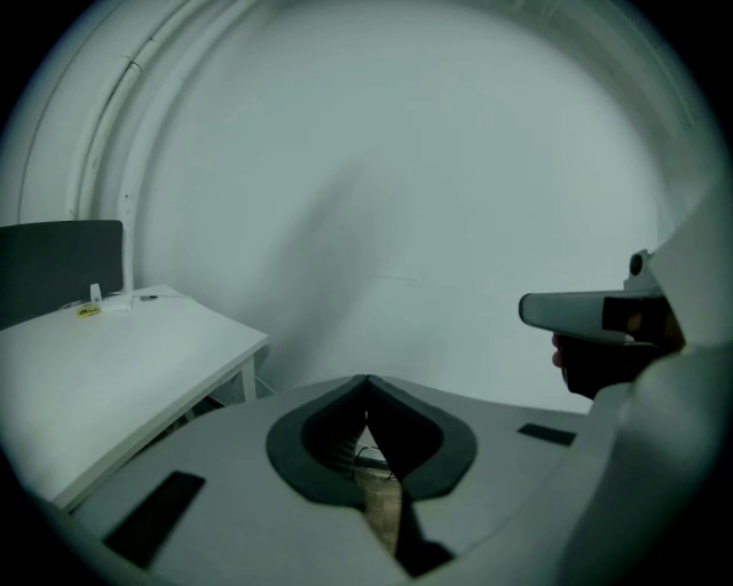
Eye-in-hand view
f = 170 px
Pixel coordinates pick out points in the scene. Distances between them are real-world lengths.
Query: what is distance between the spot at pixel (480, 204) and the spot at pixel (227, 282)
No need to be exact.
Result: ~87 centimetres
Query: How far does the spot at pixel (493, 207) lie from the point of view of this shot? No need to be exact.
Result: ~41 centimetres
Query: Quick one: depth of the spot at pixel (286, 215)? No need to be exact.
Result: ~46 centimetres
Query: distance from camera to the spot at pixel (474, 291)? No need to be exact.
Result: ~46 centimetres
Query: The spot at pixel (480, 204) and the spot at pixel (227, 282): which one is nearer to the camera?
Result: the spot at pixel (480, 204)
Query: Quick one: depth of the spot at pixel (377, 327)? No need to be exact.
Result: ~51 centimetres
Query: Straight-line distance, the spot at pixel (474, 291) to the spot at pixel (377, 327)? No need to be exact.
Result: ~31 centimetres
